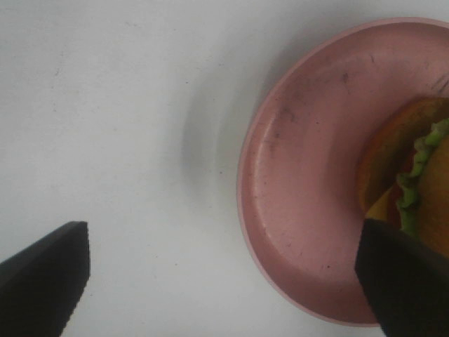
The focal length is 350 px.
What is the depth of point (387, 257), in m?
0.10
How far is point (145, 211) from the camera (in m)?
0.24
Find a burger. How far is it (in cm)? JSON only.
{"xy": [421, 176], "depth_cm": 18.8}
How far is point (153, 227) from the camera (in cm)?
24.6
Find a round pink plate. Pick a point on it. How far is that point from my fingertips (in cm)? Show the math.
Where the fingertips would meet: pixel (225, 246), depth ≈ 12.0 cm
Round pink plate: pixel (302, 190), depth ≈ 25.2 cm
Forward = object depth − fingertip depth = 25.2 − 12.0 = 13.2 cm
Right of the fingertips ≈ 5.6 cm
Down from the fingertips ≈ -0.6 cm
Straight-line distance = √(forward² + right² + down²) = √(13.2² + 5.6² + (-0.6)²) = 14.4 cm
